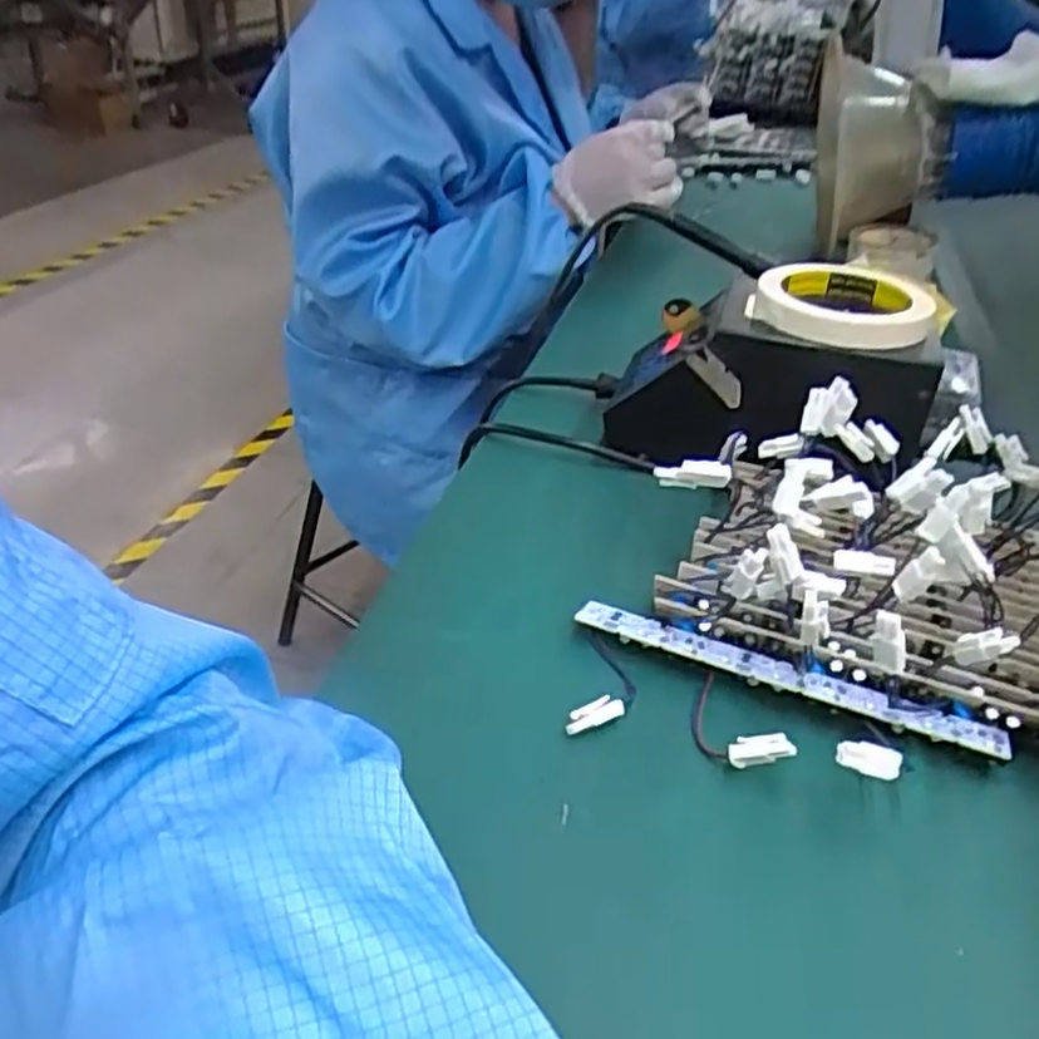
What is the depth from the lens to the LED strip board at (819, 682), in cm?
40.3
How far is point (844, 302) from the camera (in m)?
0.510
